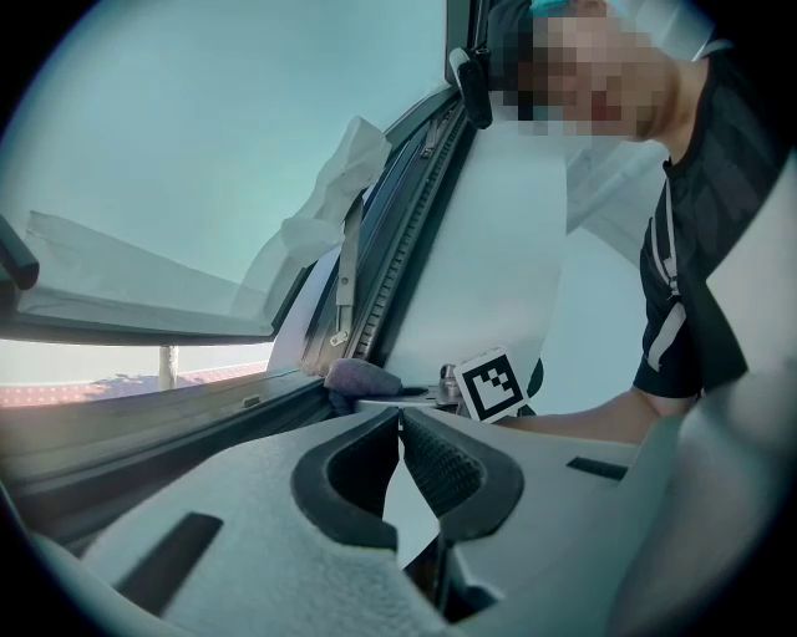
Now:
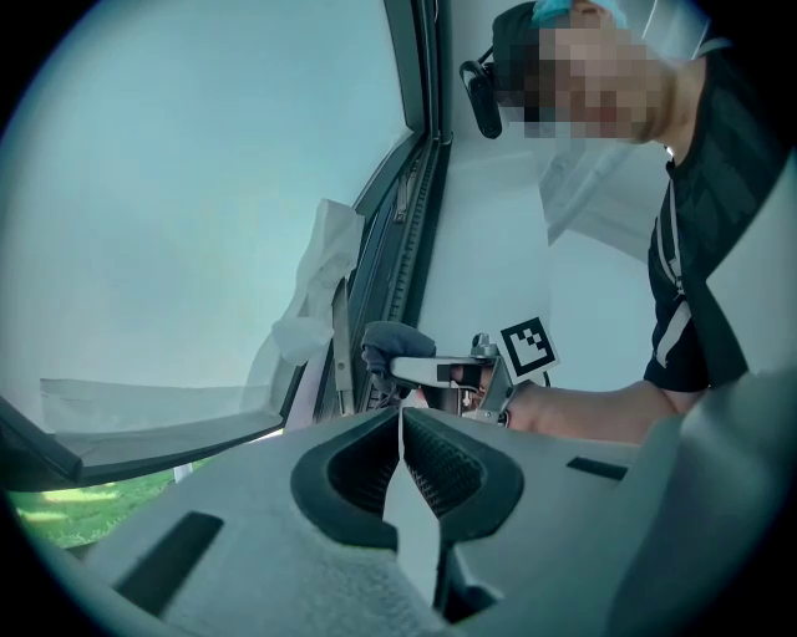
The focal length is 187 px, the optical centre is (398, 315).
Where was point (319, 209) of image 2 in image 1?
[351, 124]
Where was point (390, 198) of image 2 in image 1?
[419, 136]
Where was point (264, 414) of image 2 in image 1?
[255, 324]
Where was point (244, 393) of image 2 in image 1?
[238, 294]
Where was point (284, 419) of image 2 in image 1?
[275, 331]
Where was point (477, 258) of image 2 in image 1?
[497, 206]
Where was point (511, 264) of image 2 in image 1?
[529, 219]
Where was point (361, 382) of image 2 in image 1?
[362, 302]
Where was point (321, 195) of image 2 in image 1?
[355, 113]
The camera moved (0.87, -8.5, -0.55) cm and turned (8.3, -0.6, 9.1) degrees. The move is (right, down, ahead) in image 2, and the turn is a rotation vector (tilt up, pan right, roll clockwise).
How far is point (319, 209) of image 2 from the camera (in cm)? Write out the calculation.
In image 1: (351, 124)
Lens distortion: too large to triangulate
Estimated depth ≈ 26.3 cm
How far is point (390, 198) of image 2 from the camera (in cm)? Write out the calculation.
In image 1: (419, 136)
Lens distortion: too large to triangulate
Estimated depth ≈ 37.3 cm
